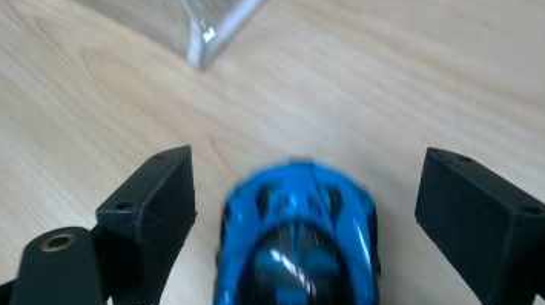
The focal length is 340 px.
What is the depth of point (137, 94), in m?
0.21
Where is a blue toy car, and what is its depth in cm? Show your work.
Location: (298, 262)
Edges: (220, 249), (376, 249)
Span in the image = 376 - 220 = 156 px
Physical span: about 6.4 cm
Depth = focal length * physical span / span in the image = 340 * 6.4 / 156 = 13.9 cm
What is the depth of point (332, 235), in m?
0.14
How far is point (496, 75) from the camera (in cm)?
18.8
